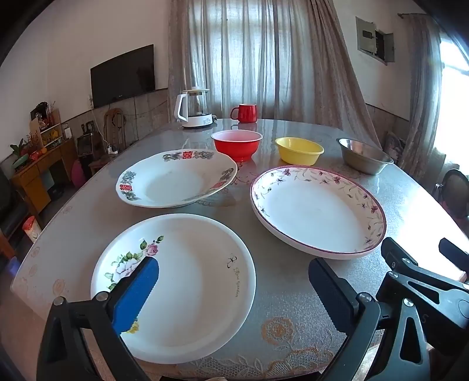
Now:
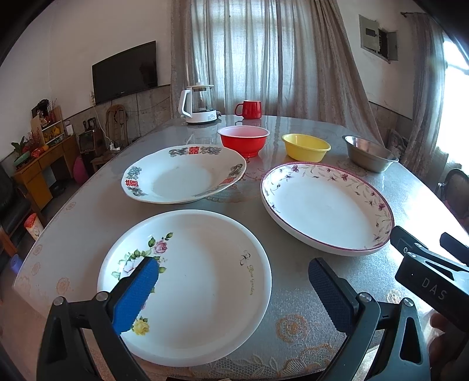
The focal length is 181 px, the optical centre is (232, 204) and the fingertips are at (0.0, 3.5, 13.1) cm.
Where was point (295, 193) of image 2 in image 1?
[285, 197]
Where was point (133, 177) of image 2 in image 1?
[128, 181]
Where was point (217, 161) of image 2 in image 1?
[208, 166]
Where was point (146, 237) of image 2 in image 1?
[138, 240]
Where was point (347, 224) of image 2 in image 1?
[337, 228]
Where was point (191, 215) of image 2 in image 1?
[180, 219]
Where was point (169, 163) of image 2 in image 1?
[162, 167]
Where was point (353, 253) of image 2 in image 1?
[343, 256]
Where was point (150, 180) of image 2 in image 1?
[143, 185]
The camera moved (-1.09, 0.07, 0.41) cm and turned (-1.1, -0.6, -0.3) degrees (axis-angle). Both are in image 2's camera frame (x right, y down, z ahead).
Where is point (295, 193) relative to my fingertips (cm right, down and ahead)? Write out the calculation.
Match in image 1: (285, 197)
Lens distortion: small
Without the rotation = (285, 197) rotated by (1.1, 0.6, 0.3) degrees = (287, 194)
Parallax in x = 287 - 295 = -8 px, too small to triangulate
Depth by eye ≈ 26.1 cm
Right of the camera ≈ 9.4 cm
Down from the camera ≈ -1.6 cm
From the fingertips = (right, down, depth) - fingertips = (9.4, -1.6, 26.1) - (0.0, 3.5, 13.1) = (9.4, -5.1, 13.0) cm
If I closed now, would that point be between the fingertips? no
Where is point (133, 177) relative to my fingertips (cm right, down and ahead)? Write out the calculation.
Match in image 1: (128, 181)
Lens distortion: too large to triangulate
Depth by eye ≈ 25.6 cm
Right of the camera ≈ -15.9 cm
Down from the camera ≈ -4.4 cm
From the fingertips = (right, down, depth) - fingertips = (-15.9, -4.4, 25.6) - (0.0, 3.5, 13.1) = (-15.9, -7.9, 12.5) cm
If I closed now, would that point be between the fingertips? no
